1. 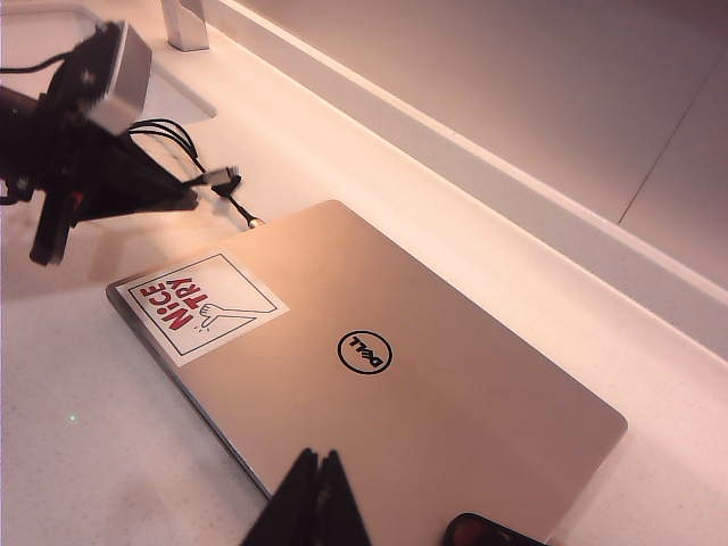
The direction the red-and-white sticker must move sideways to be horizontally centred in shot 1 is right.
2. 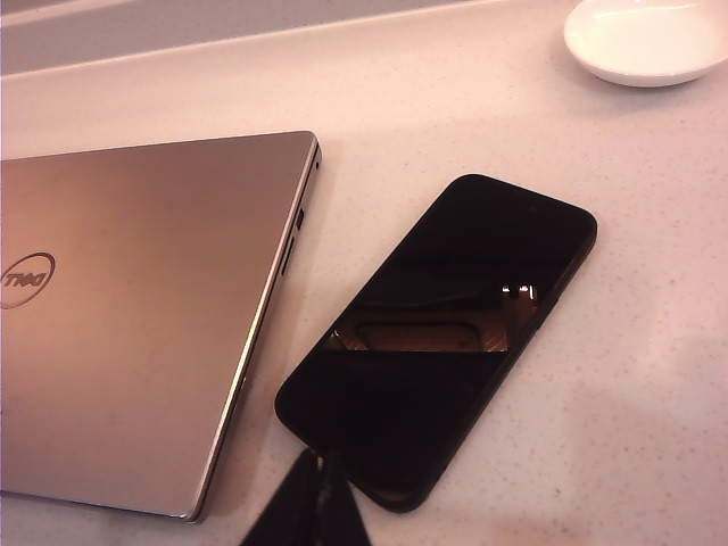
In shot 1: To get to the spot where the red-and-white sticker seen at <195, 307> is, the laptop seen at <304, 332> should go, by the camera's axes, 0.079 m left, 0.019 m up and 0.000 m forward.
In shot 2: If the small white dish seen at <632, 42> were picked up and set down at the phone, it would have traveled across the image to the left.
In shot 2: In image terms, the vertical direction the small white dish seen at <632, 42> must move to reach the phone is down.
